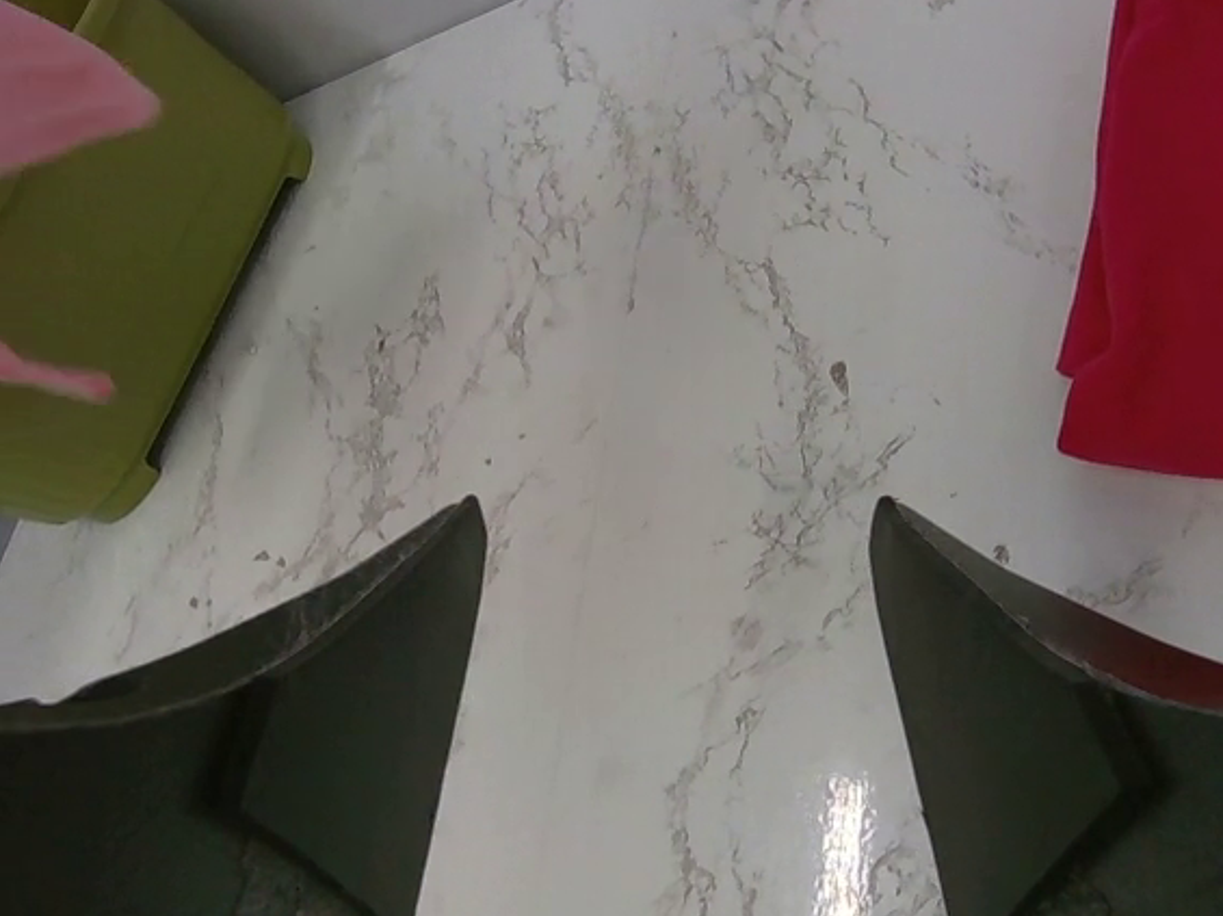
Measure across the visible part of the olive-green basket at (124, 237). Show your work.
Real span ≈ 33.0 cm
Edge pixels: (139, 501), (162, 5)
Span in the image = √((162 - 139)² + (501 - 5)²) = 497 px
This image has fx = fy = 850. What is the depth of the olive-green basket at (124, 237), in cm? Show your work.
Distance from the camera = focal length · real span / span in the image = 850 · 33.0 / 497 = 56.4 cm
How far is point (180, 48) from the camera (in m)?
0.554
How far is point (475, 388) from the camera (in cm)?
44.9
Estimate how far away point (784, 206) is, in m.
0.387
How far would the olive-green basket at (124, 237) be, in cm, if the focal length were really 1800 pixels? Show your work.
Distance from the camera = focal length · real span / span in the image = 1800 · 33.0 / 497 = 119.5 cm
